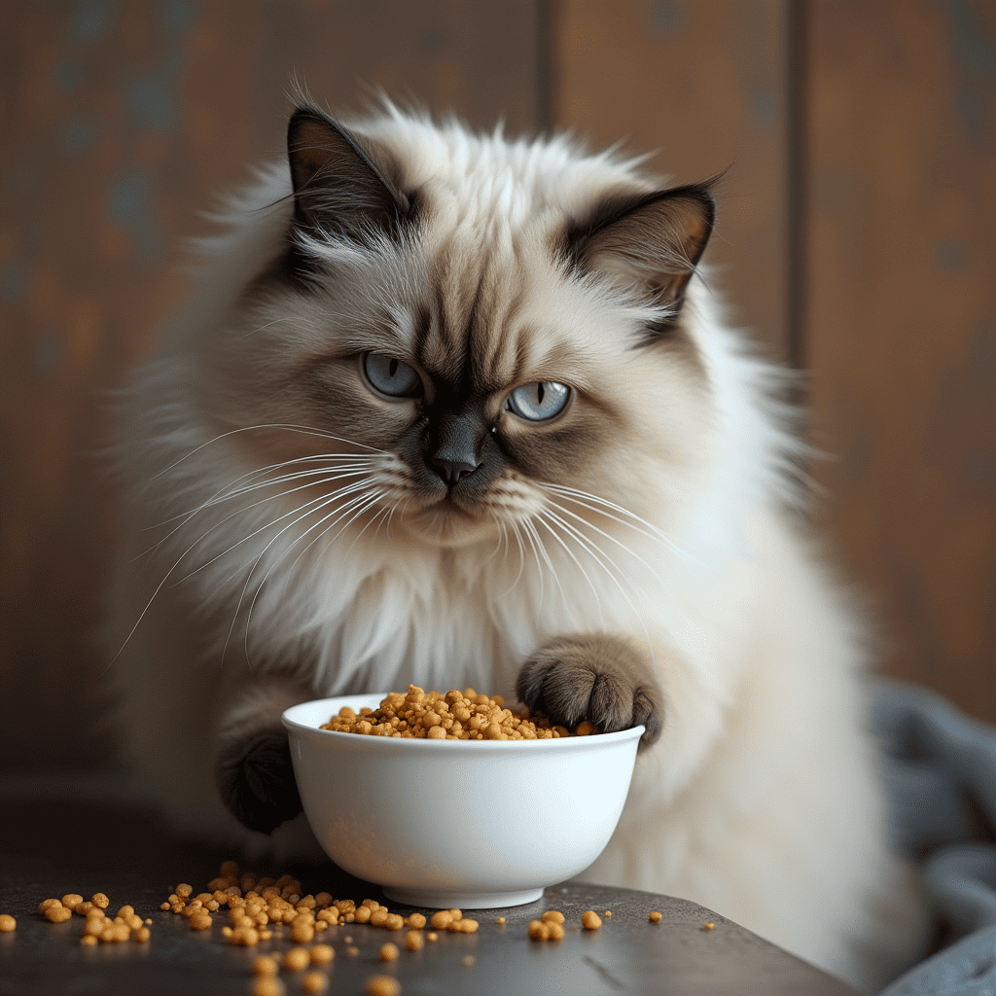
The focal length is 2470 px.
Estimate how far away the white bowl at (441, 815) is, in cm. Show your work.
Edges: (281, 718), (636, 759)
Real span ~ 9.4 cm
Span in the image = sqrt((636 - 281)**2 + (759 - 718)**2) = 357 px
Distance = focal length * real span / span in the image = 2470 * 9.4 / 357 = 65.0 cm
